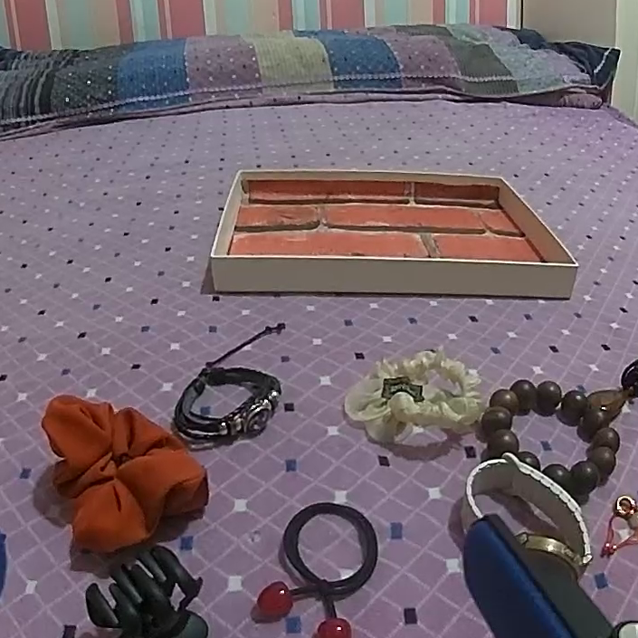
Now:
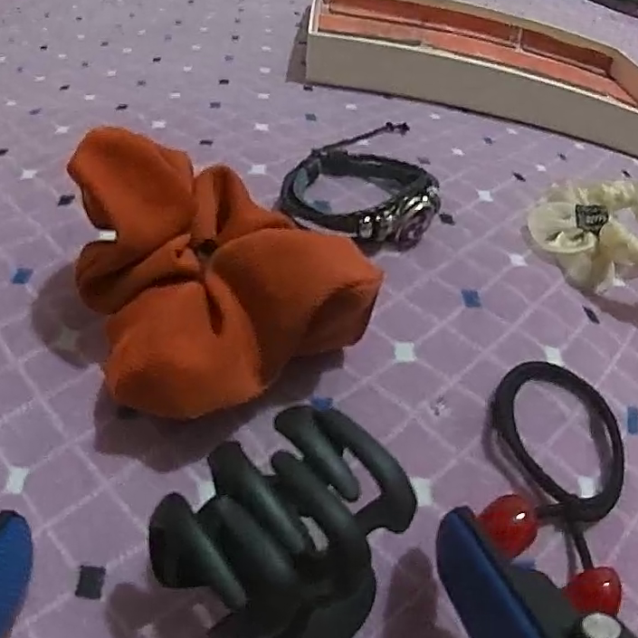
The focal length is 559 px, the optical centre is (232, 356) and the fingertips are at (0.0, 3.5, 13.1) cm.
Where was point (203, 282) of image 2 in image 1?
[113, 484]
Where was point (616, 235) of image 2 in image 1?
[399, 404]
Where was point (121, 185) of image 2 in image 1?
[68, 434]
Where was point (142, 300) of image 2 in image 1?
[85, 494]
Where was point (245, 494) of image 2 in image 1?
[118, 583]
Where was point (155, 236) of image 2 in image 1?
[89, 459]
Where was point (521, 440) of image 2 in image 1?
[300, 552]
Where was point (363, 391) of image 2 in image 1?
[211, 531]
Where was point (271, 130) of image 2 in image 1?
[182, 348]
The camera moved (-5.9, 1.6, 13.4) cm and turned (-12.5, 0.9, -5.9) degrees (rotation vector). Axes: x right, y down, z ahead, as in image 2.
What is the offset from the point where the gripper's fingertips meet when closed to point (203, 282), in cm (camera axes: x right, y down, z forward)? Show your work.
Match in image 1: (113, 484)
Lens distortion: too large to triangulate
Depth by eye ≈ 13.7 cm
Right of the camera = (x - centre x) × depth / focal length = (203 - 232) × 13.7 / 559 = -0.7 cm
Down from the camera = (y - centre y) × depth / focal length = (282 - 356) × 13.7 / 559 = -1.8 cm
Offset = (right, down, depth) - fingertips = (-0.7, -1.8, 13.7) - (0.0, 3.5, 13.1) = (-0.7, -5.3, 0.6) cm
Is that point where the fingertips would close? no
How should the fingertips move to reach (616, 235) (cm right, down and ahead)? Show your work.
Match in image 1: (399, 404)
Lens distortion: too large to triangulate
Depth by eye ≈ 17.6 cm
Right of the camera ≈ 15.0 cm
Down from the camera ≈ -4.7 cm
Offset = (right, down, depth) - fingertips = (15.0, -4.7, 17.6) - (0.0, 3.5, 13.1) = (15.0, -8.2, 4.5) cm
Is that point where the fingertips would close? no
